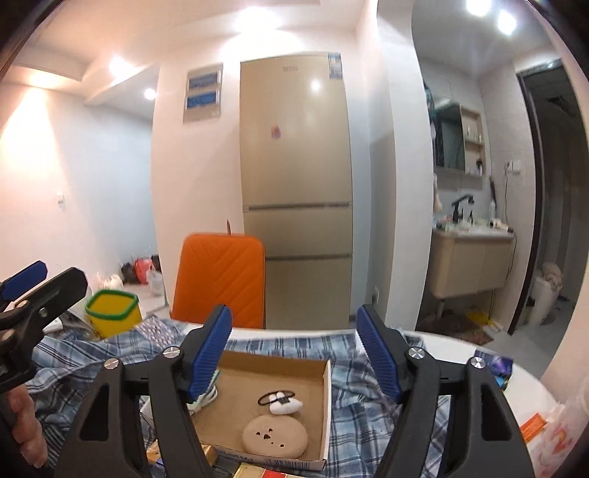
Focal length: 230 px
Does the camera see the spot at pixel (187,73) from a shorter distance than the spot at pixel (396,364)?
no
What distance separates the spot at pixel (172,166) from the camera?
Close to 1.51 m.
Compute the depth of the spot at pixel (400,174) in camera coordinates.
1.05 m from the camera.
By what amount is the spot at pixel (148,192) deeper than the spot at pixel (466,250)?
Roughly 1.81 m farther from the camera.
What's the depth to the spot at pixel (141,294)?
Depth: 2.17 m.
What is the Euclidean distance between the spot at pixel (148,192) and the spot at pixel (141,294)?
I'd say 1.66 m.
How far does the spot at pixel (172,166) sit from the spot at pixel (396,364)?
1.88 m or so.
